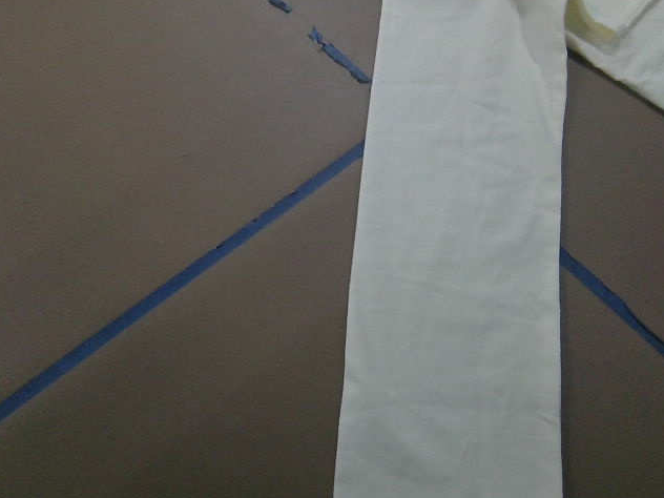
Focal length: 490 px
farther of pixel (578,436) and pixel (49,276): Pixel (49,276)
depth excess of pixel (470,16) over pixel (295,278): 7.3 centimeters
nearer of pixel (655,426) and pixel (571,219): Pixel (655,426)
